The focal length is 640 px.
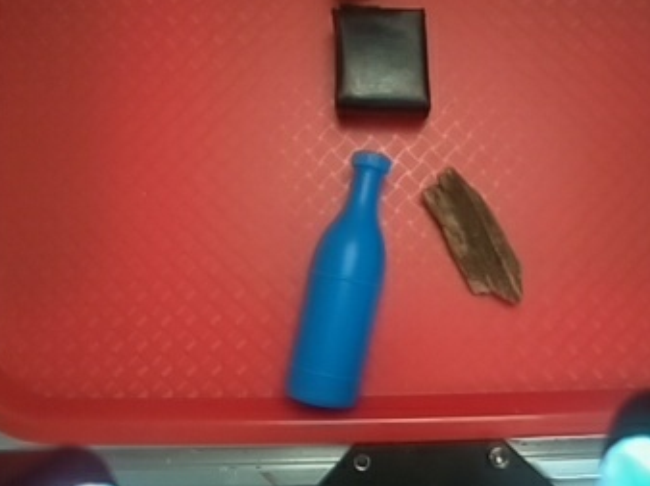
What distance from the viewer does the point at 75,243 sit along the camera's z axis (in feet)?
1.012

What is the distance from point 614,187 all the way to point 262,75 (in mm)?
178

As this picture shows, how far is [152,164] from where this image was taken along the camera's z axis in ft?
1.019

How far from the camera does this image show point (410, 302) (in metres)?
0.294

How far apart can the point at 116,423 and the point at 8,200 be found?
120 millimetres

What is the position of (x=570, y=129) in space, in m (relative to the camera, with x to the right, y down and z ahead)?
(0.118, -0.055, 0.299)

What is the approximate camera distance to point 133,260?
1.002 ft

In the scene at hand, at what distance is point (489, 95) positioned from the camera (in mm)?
304

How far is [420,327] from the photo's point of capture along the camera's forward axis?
0.960 feet

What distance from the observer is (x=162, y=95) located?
1.032ft

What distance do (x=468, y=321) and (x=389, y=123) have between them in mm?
101

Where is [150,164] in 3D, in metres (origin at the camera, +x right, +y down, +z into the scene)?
(-0.083, -0.038, 0.311)

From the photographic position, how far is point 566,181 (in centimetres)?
29.6

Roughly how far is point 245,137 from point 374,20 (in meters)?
0.081

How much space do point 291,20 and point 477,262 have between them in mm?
149

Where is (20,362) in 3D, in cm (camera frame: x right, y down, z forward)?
(-14.4, 5.6, 30.4)

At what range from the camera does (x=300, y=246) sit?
301 mm

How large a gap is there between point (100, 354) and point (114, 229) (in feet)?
0.194
